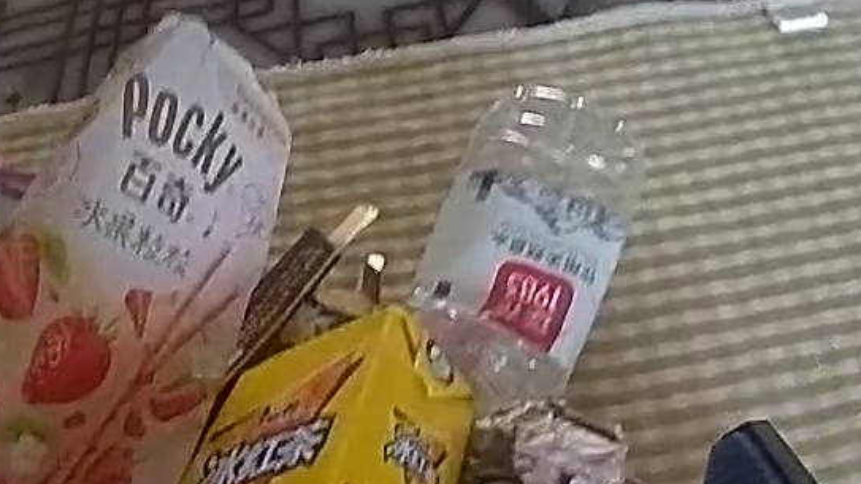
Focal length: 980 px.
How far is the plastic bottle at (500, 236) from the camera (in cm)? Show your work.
Real size ≈ 5.4 cm
Edge pixels: (440, 213), (608, 279)
Apparent size = √((608 − 440)² + (279 − 213)²) = 180 px
Distance = focal length × real size ÷ apparent size = 980 × 5.4 ÷ 180 = 29.4 cm
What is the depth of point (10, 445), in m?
0.202
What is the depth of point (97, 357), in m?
0.215
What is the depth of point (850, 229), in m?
0.308
